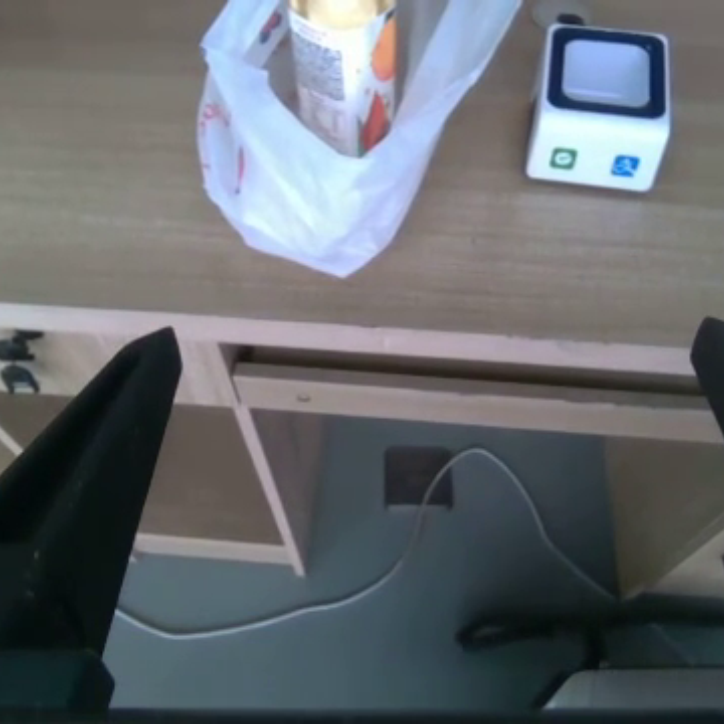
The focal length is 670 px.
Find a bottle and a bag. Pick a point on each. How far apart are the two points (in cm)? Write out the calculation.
Bottle: at (338, 83), depth ≈ 43.6 cm
Bag: at (312, 202), depth ≈ 37.1 cm
Gap in the image plane ≈ 9.7 cm
Depth gap = 43.6 - 37.1 = 6.5 cm
Straight-line distance = √(gap in the image plane² + depth gap²) = √(9.7² + 6.5²) = 11.7 cm
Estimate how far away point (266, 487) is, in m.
0.753
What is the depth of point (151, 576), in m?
1.045
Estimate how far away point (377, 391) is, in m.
0.533
